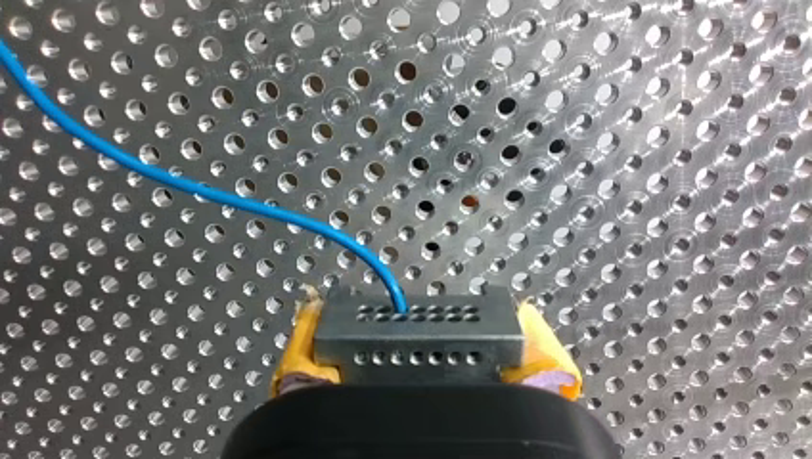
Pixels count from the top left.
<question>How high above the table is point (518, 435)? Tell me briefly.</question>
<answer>It's 18.4 centimeters up.</answer>
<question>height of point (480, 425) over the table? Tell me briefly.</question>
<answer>It's 18.2 centimeters up.</answer>
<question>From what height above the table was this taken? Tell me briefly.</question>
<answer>It's 25.1 centimeters up.</answer>
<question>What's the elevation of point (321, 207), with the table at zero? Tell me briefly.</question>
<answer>Its height is 0.0 centimeters.</answer>
